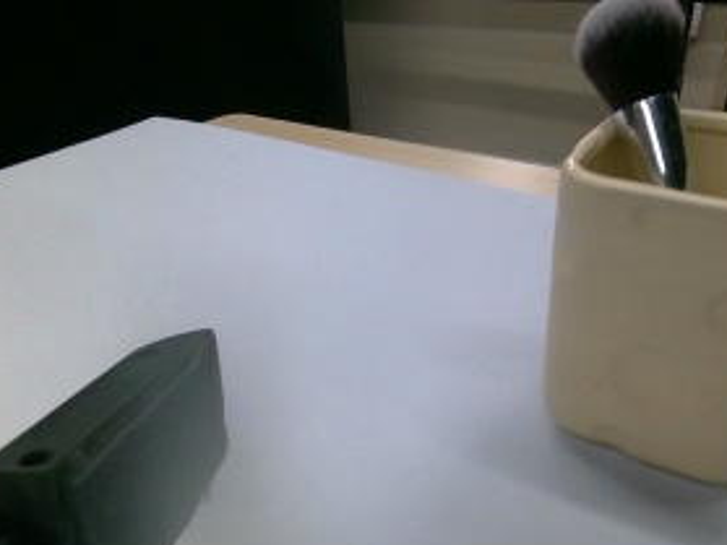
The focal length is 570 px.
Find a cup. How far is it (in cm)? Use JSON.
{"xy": [699, 267], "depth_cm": 15.5}
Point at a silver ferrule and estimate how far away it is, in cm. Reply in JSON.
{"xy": [650, 118], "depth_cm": 19.2}
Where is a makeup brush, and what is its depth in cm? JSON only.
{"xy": [629, 43], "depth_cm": 18.6}
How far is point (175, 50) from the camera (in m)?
1.00
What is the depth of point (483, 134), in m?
1.58
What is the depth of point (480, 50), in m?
1.46
